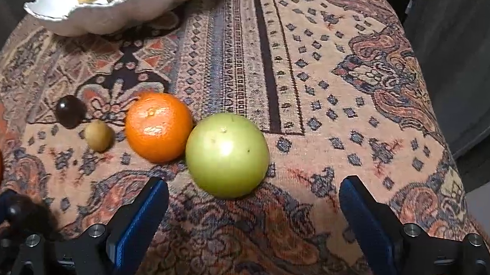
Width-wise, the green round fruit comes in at two inches.
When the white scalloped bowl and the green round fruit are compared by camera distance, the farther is the white scalloped bowl.
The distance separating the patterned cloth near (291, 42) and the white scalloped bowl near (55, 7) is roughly twelve inches.
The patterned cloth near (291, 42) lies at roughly nine inches from the camera.
